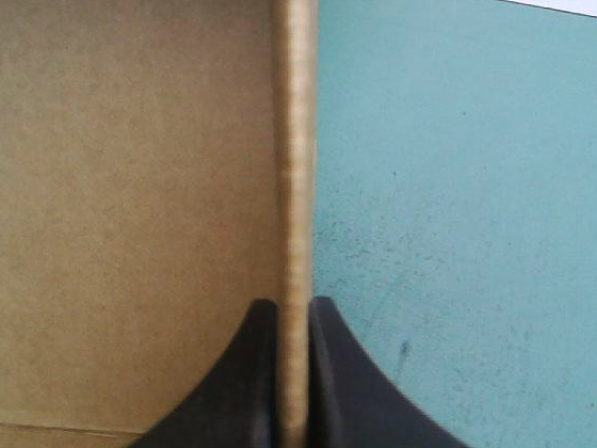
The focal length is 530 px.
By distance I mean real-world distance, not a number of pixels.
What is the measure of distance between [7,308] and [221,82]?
0.340ft

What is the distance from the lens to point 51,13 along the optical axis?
154 mm

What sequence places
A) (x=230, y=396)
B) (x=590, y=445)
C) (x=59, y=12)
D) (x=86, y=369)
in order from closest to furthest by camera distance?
(x=230, y=396)
(x=59, y=12)
(x=86, y=369)
(x=590, y=445)

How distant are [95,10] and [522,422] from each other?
1.225 feet

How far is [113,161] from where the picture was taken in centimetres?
16.3

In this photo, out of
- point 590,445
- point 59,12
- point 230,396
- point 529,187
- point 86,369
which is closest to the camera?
point 230,396

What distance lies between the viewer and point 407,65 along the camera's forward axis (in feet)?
1.615

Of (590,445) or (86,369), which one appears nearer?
(86,369)

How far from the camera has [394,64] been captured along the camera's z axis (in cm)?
49.3

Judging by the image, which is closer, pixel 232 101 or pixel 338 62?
pixel 232 101

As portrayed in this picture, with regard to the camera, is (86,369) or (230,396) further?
(86,369)

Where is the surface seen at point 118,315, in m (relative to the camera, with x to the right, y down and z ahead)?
(-0.059, 0.030, 0.175)

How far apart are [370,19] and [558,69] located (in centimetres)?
17.8

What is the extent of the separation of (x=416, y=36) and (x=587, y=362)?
1.031 feet

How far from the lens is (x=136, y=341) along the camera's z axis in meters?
0.177

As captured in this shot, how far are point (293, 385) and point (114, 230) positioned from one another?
0.098 metres

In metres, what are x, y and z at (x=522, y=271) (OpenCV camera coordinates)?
(0.174, 0.036, 0.419)

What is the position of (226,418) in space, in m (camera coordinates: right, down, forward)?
(-0.010, 0.027, 0.074)

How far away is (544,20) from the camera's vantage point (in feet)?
1.653

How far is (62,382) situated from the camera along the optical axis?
0.181 metres

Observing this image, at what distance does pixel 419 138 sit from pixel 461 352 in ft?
0.599

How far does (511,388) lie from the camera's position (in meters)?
0.389

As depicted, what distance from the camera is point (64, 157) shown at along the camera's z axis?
16.3 centimetres
